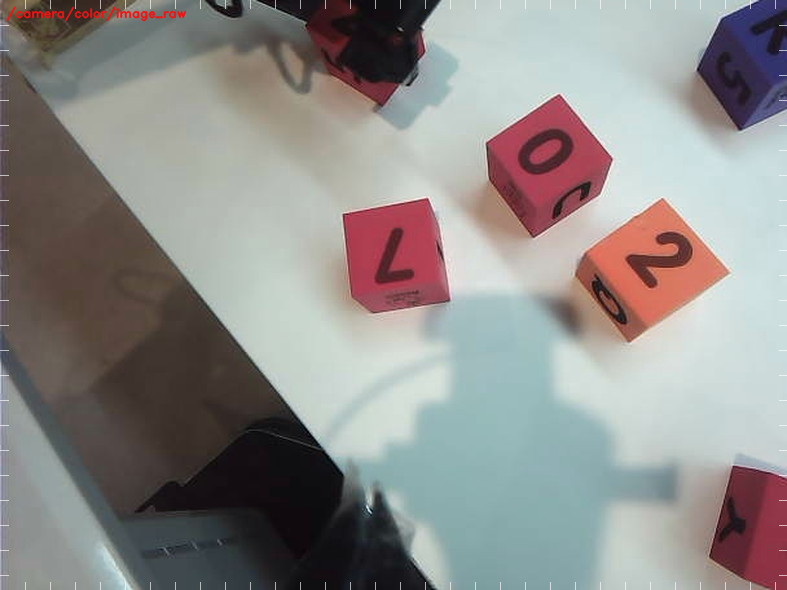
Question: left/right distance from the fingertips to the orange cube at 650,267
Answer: Right by 12.2 centimeters.

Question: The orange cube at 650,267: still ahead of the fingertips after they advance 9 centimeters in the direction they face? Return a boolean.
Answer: True

